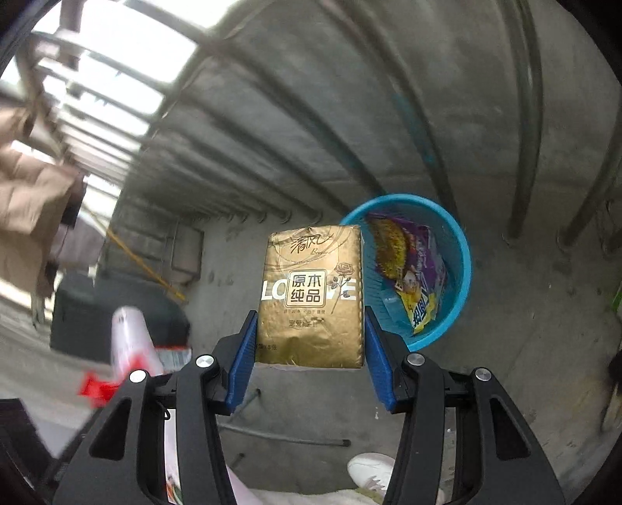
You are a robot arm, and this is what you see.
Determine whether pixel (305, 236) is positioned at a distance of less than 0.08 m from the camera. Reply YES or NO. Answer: NO
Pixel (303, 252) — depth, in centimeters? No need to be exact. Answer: The depth is 12 cm.
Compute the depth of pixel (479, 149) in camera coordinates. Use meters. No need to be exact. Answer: About 0.37 m.
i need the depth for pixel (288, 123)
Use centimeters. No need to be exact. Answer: Close to 49 cm.
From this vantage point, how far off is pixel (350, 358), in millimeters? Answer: That's 91 mm.
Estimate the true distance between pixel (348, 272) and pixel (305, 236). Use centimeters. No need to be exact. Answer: About 3 cm apart.
